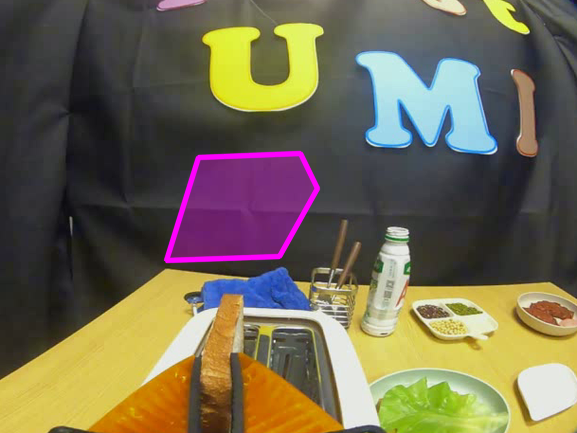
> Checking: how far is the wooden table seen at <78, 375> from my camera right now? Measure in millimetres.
About 290mm
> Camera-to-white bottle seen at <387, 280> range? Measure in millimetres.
About 473mm
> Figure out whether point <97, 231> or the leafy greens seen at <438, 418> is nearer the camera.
The leafy greens seen at <438, 418>
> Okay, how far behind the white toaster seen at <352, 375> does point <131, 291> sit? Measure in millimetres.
About 643mm
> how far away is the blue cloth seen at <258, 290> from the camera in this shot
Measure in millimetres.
About 519mm
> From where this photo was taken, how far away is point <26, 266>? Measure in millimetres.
About 619mm
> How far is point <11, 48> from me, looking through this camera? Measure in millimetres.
About 462mm
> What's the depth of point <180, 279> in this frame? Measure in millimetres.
About 705mm
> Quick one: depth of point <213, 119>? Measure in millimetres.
About 729mm
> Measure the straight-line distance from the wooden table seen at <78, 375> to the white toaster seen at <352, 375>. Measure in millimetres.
About 368mm
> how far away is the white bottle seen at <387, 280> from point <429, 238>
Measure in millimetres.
About 328mm
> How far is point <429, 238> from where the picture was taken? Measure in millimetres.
About 729mm
